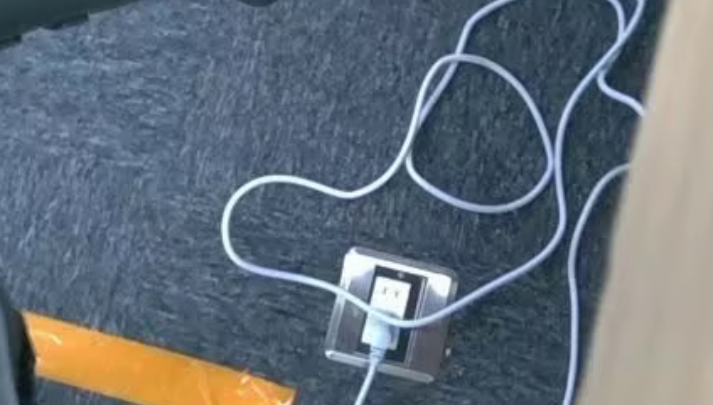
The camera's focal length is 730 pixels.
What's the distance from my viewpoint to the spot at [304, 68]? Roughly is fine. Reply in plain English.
0.82m, roughly.

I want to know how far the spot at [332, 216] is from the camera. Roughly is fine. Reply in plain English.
Depth: 0.80m.

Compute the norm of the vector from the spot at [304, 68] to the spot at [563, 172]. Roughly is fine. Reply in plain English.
About 0.31m apart.

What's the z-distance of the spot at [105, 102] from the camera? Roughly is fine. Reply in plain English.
Maybe 0.82m.

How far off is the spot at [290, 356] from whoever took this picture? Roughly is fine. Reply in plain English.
About 0.79m from the camera.

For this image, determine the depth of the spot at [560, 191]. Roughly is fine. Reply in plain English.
Around 0.80m.

